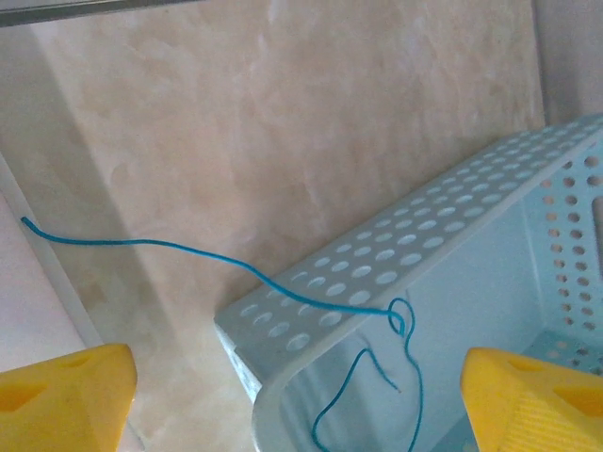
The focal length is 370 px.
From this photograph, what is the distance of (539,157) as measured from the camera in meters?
0.200

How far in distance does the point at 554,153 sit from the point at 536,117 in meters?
0.142

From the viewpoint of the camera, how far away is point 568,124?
0.239 meters

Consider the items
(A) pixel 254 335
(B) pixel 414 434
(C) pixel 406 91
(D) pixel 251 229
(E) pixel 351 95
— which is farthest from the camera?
(B) pixel 414 434

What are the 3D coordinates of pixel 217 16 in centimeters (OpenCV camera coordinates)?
(-3.7, -10.2, 17.6)

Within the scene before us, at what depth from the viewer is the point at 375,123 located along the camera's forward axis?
0.751 feet

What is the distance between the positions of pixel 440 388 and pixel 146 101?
0.888 feet

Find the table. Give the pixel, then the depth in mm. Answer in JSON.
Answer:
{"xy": [283, 113], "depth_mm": 198}

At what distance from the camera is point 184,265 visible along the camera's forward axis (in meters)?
0.178

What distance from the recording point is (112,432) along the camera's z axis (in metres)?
0.085

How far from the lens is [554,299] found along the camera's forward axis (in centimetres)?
32.3

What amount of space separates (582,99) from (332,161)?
0.274 m

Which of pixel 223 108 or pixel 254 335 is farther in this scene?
pixel 223 108

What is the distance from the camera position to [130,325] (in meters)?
0.168

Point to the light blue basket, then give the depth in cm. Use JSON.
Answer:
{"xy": [405, 254], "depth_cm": 15.6}

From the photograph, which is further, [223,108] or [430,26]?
[430,26]

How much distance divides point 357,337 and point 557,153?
0.153 metres

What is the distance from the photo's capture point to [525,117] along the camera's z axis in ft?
1.003

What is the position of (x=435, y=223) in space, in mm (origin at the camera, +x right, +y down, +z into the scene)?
(66, -3, 174)
